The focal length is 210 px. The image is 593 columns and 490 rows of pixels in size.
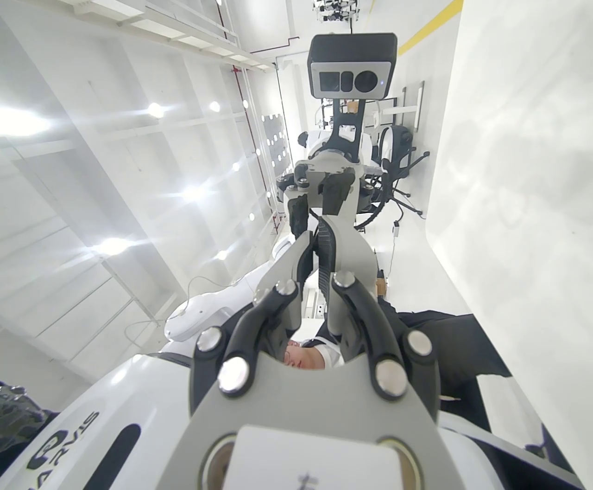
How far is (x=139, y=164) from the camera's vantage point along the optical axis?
347.2 cm

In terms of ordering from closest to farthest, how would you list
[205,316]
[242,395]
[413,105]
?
[242,395] → [205,316] → [413,105]

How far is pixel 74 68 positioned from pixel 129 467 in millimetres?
4762

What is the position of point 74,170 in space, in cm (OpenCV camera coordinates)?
(-343.4, -84.5, 295.4)

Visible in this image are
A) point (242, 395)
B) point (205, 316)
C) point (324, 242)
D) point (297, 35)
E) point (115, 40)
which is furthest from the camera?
point (297, 35)

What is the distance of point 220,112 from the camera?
16.917ft

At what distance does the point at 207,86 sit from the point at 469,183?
6.240 metres

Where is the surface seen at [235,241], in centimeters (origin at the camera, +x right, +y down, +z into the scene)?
(-204.3, 33.1, 531.7)

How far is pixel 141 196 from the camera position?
11.289 ft

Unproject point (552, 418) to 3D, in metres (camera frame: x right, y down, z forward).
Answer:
(0.233, 0.185, 0.198)

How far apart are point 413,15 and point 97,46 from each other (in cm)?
445.5

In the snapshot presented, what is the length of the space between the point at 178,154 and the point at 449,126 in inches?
192.06

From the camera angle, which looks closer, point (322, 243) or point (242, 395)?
point (242, 395)

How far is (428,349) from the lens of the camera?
0.215 feet

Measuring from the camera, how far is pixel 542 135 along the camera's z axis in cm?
20.3

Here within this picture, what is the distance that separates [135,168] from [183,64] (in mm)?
2608

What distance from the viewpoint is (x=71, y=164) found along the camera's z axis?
9.586 ft

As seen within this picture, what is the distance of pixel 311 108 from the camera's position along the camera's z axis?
5914mm

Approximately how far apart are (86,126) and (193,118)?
1.940 metres

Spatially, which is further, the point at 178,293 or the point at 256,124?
the point at 256,124

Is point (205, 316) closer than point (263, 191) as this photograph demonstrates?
Yes

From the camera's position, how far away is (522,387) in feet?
0.774

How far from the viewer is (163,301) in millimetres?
4041
